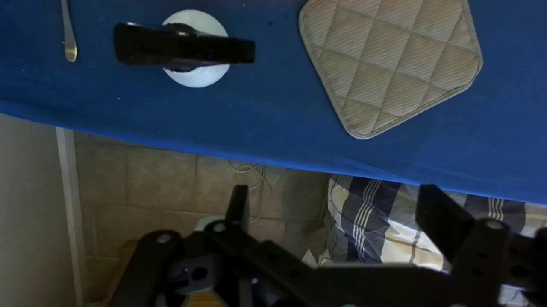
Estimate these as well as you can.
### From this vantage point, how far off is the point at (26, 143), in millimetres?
1069 mm.

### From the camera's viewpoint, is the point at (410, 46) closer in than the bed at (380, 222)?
Yes.

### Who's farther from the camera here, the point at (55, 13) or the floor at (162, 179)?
The floor at (162, 179).

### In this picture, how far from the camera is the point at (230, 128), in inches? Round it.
17 in.

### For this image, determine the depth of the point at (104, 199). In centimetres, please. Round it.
146 cm.

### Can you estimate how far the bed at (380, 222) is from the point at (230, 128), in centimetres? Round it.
58 cm.

